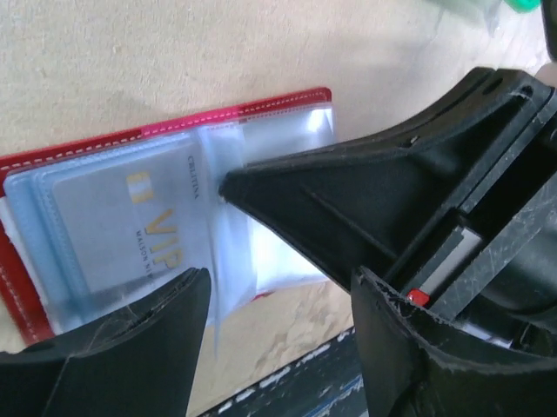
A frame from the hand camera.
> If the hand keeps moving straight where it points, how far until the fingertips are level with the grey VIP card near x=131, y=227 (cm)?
Around 1.2 cm forward.
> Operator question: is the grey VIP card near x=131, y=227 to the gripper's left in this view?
yes
